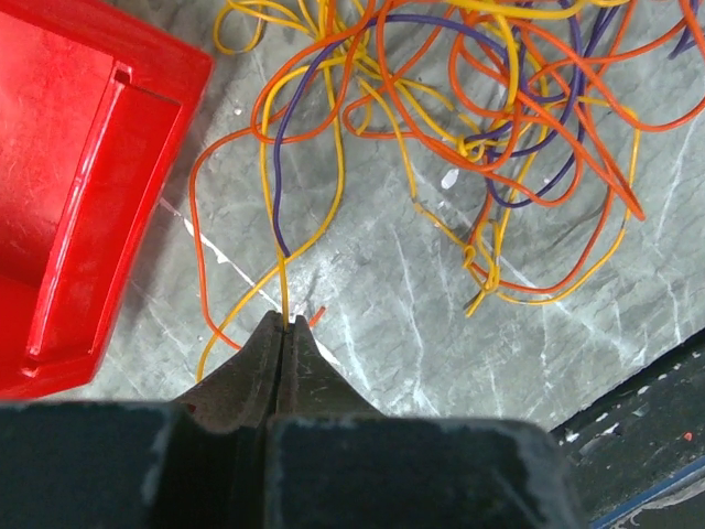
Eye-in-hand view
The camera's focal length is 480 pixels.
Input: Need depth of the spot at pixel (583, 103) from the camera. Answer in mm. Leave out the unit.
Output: 179
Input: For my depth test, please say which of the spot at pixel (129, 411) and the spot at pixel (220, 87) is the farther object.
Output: spot at pixel (220, 87)
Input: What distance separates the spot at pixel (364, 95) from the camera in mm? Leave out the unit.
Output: 168
